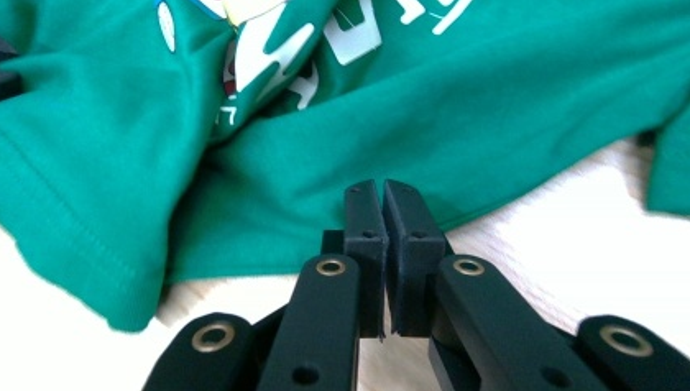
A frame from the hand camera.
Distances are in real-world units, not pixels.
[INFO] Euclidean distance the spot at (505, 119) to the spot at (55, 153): 12.3 cm
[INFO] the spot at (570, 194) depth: 9.2 cm
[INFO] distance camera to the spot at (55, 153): 9.4 cm
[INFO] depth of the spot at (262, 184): 10.3 cm
